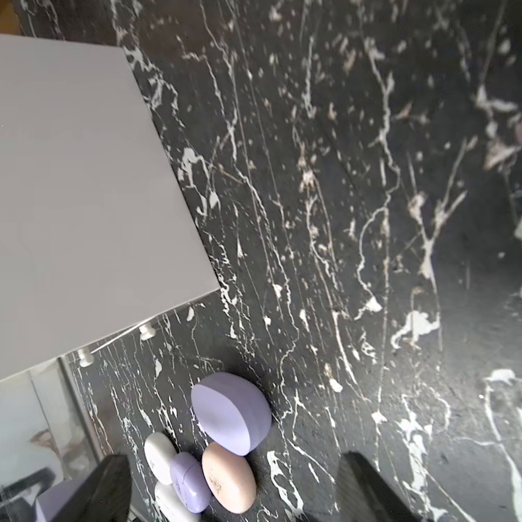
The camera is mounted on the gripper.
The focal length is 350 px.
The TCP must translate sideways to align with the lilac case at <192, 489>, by 4 cm to the left.
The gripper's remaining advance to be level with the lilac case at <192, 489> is 13 cm.
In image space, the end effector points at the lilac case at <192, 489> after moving down.
